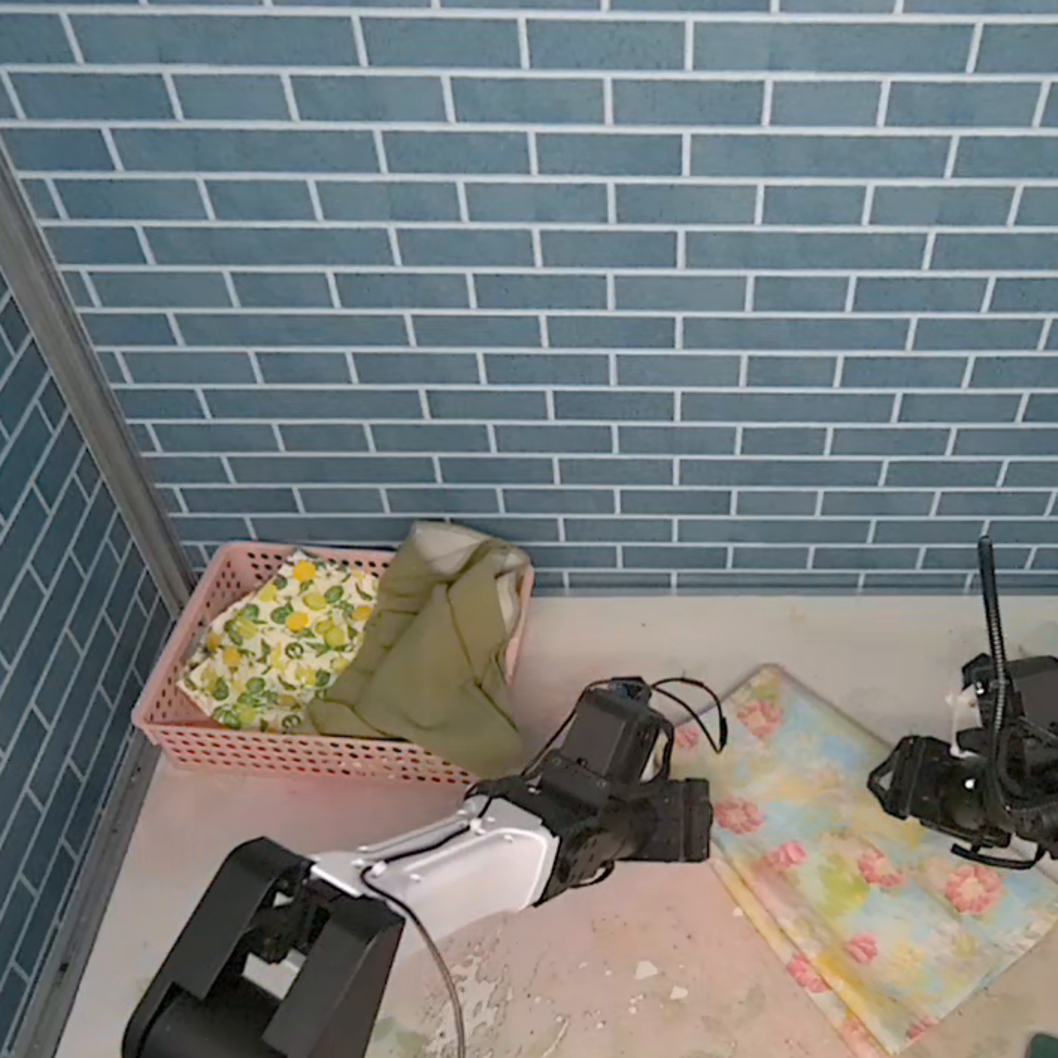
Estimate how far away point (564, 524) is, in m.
1.22
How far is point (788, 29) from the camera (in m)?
0.83
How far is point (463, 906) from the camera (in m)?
0.62
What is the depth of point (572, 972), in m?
0.95
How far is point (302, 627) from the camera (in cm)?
117.3
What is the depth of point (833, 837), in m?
1.03
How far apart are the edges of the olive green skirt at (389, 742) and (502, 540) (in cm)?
24.3
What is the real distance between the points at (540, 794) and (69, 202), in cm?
67.5
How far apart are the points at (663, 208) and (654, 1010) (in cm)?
68.1
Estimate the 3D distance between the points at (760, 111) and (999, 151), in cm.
20.0
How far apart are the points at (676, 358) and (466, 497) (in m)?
0.28
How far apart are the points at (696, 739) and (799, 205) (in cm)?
47.5
